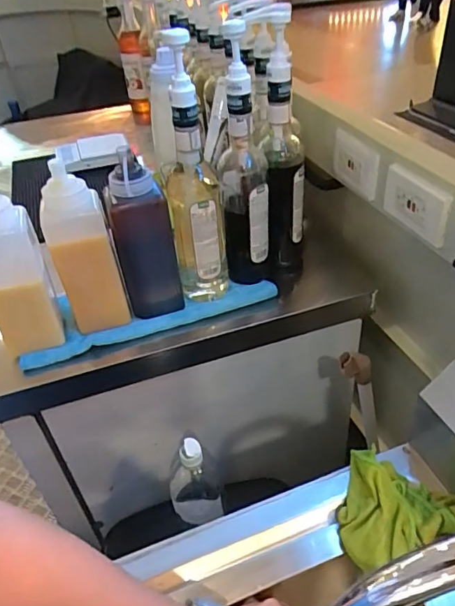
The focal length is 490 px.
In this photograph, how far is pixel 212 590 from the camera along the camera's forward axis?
442 millimetres

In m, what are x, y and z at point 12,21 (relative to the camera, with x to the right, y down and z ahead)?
(-0.971, -1.274, 2.327)

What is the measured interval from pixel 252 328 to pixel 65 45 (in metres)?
2.218

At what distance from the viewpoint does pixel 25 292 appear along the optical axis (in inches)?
26.07

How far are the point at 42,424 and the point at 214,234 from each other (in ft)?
1.230

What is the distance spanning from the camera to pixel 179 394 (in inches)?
30.95

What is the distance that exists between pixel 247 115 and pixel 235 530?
0.507 m

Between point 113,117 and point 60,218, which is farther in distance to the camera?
point 113,117

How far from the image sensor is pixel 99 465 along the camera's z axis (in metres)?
0.821

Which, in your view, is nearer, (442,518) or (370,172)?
(442,518)

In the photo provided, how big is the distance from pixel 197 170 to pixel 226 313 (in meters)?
0.219

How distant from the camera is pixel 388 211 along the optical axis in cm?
71.6

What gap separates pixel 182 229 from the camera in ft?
2.471

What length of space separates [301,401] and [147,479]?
0.312m

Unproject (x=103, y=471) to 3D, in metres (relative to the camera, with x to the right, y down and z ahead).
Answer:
(-0.210, 0.285, 0.835)

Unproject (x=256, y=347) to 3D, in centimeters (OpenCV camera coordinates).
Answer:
(4.7, 7.0, 77.6)

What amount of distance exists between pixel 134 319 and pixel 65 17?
2174mm

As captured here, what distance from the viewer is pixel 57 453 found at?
77.7 centimetres

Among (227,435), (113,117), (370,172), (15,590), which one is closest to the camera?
(15,590)

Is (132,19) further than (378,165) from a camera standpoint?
Yes

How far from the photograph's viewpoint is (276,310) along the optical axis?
2.519 ft

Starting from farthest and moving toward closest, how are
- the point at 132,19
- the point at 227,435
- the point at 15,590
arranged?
1. the point at 132,19
2. the point at 227,435
3. the point at 15,590

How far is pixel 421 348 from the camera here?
0.858m
